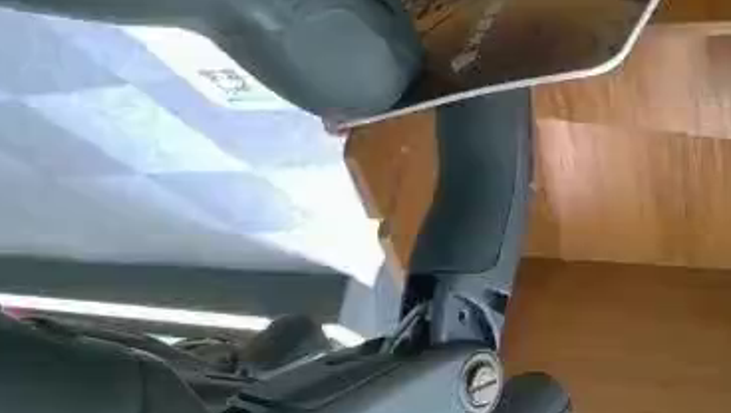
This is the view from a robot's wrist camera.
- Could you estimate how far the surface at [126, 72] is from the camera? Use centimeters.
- Approximately 222.8 centimeters.
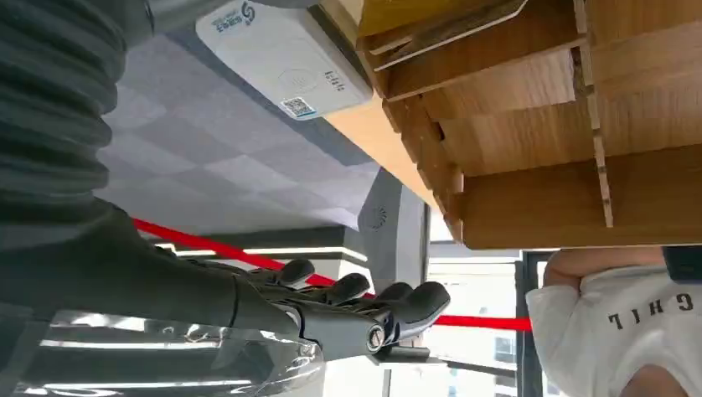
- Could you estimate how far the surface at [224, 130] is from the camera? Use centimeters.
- Approximately 203.2 centimeters.
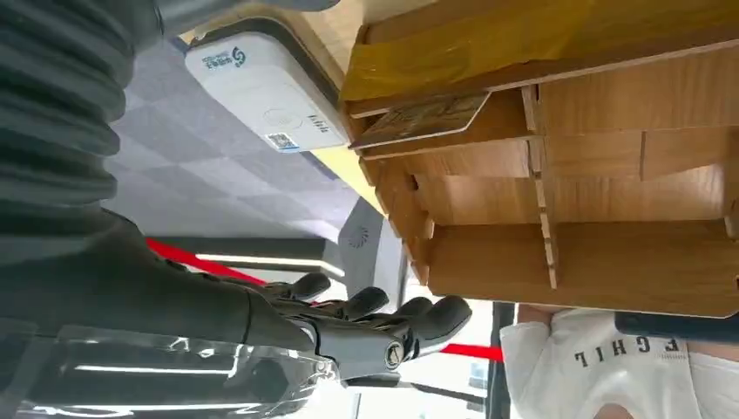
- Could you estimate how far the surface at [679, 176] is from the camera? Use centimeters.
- Approximately 21.2 centimeters.
